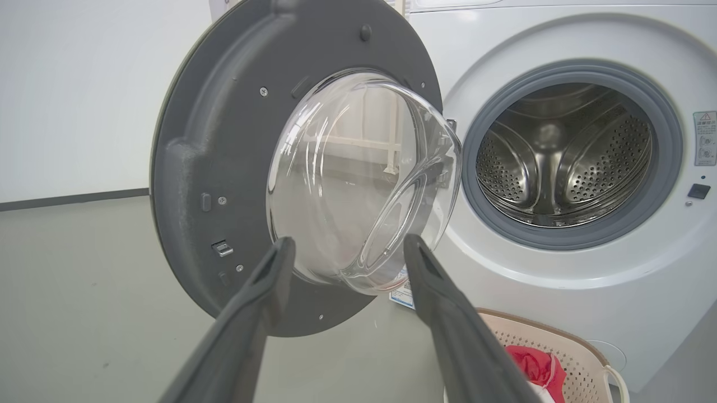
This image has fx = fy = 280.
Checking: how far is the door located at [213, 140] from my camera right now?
About 22 centimetres.

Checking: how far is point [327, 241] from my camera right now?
About 31 centimetres.

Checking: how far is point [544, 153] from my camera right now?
About 78 centimetres.

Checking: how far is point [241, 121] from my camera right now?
About 23 centimetres.

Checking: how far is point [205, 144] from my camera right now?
About 22 centimetres.

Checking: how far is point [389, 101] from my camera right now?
About 34 centimetres.

